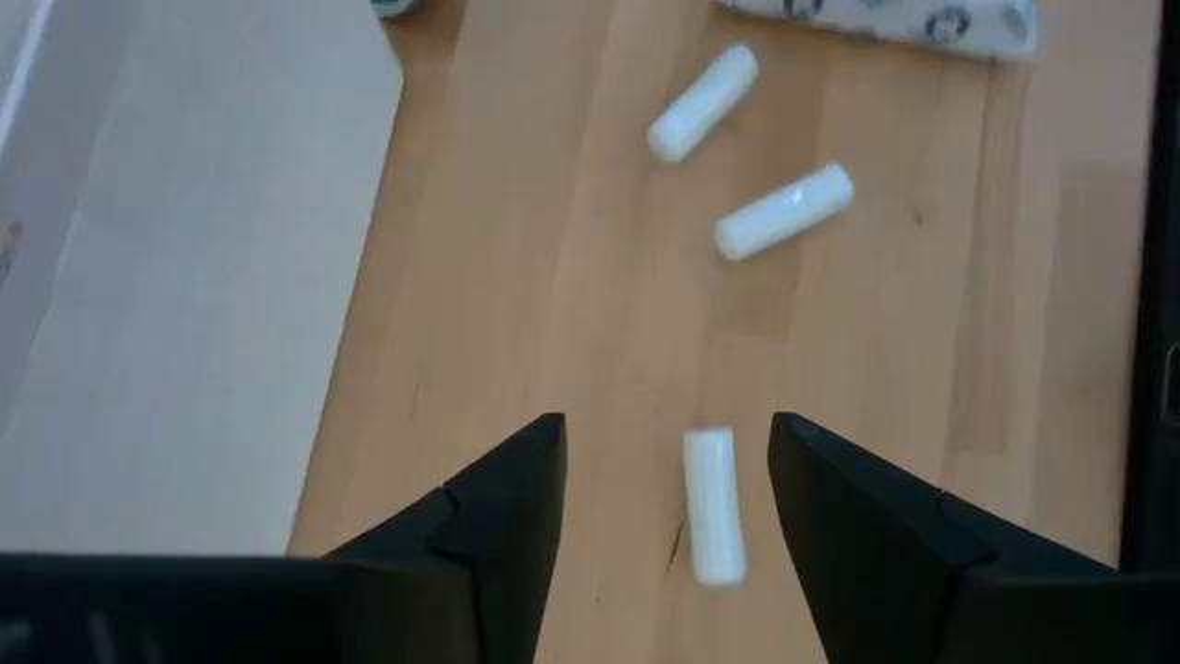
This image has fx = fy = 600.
If the gripper fingers can only open to 14mm, is the white cap at (x=710, y=476) too wide to fit between them? Return JSON.
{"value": true}
Looking at the picture, is the white cylinder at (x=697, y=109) down or up from the white cap at (x=710, y=476)? Just say which. Return JSON.
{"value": "up"}
